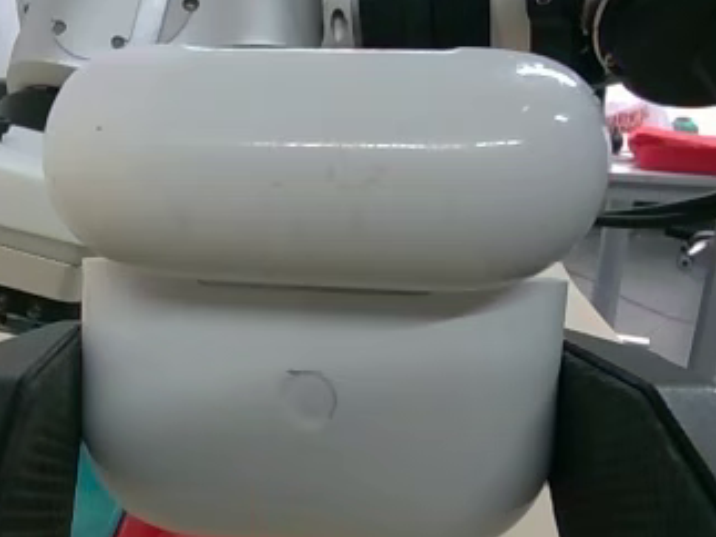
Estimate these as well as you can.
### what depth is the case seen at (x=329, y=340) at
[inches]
3

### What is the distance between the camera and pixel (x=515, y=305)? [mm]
88

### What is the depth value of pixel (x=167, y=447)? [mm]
88

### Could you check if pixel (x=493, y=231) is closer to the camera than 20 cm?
Yes

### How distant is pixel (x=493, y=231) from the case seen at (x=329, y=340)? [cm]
2

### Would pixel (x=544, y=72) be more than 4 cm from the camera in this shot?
Yes

